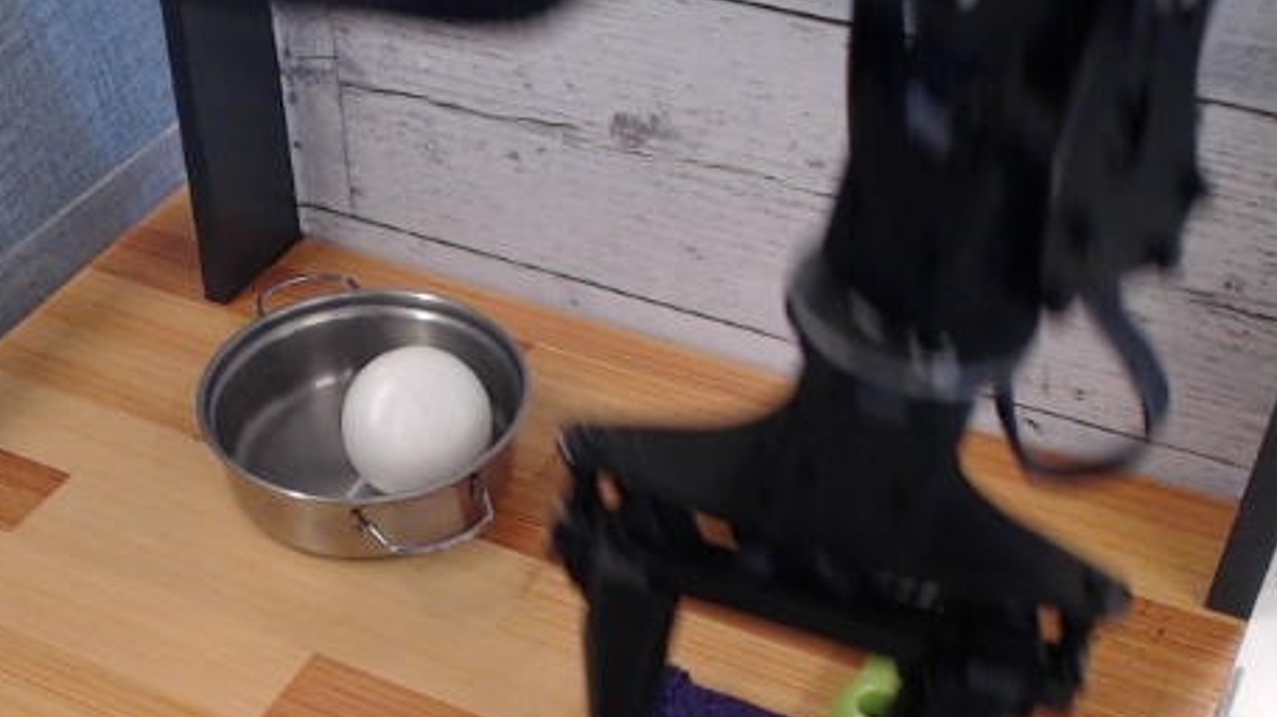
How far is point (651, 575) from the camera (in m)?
0.307
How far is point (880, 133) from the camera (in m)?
0.249
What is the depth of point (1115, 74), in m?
0.221
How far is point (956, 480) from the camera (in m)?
0.310
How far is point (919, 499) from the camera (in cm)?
28.1
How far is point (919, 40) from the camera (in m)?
0.260
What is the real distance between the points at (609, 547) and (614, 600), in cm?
1.1
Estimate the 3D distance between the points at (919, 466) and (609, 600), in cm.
6.5
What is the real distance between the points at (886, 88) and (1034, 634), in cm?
10.3
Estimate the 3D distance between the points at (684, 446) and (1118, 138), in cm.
9.2
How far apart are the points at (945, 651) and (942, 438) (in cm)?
4.8
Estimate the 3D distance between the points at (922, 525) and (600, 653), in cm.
6.8
